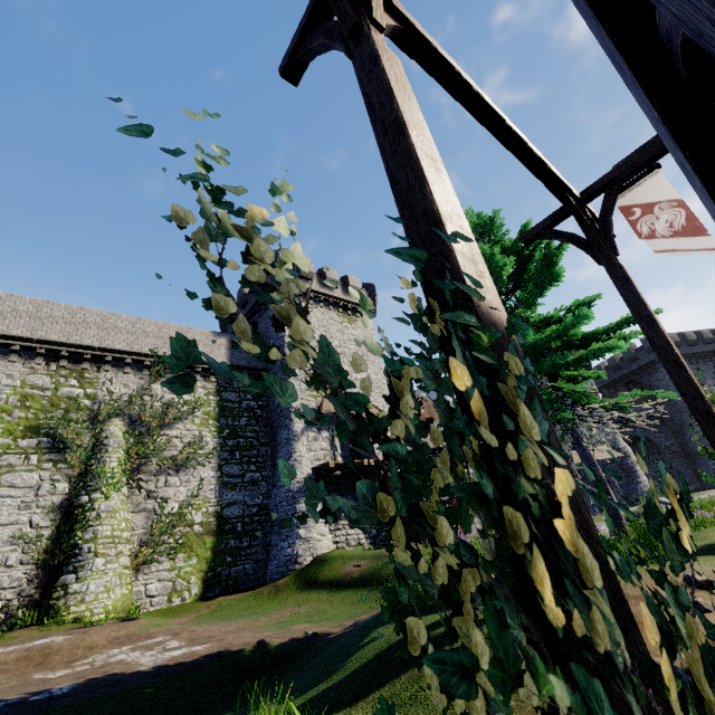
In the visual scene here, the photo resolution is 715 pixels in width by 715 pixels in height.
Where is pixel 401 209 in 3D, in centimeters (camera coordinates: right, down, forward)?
(27, -92, 222)

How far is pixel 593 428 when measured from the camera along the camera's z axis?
8.42 meters

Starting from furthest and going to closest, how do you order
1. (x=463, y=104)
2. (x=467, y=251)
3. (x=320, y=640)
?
1. (x=320, y=640)
2. (x=463, y=104)
3. (x=467, y=251)

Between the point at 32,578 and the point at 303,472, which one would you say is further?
the point at 303,472

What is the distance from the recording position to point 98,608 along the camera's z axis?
50.4 ft

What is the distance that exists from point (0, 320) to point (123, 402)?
707 cm

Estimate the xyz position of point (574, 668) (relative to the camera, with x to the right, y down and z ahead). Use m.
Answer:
(0.39, 0.55, 0.63)

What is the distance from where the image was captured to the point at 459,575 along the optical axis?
1219mm

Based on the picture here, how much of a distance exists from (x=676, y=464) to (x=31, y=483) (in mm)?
56199

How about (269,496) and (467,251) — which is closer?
(467,251)

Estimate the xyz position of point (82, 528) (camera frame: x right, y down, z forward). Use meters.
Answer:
(-12.72, 7.92, 16.52)

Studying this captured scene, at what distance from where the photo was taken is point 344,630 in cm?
890

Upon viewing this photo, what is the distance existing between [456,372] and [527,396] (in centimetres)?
100

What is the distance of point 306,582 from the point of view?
57.5 ft

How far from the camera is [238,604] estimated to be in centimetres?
1727

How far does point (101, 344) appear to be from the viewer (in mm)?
20828

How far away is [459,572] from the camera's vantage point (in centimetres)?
123

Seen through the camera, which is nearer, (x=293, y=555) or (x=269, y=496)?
(x=293, y=555)

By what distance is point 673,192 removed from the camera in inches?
263

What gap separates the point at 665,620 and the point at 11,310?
86.7 feet

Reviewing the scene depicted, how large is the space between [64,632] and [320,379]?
18.4 m

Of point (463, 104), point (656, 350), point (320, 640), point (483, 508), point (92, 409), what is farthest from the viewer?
point (92, 409)

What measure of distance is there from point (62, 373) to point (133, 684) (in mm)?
17558
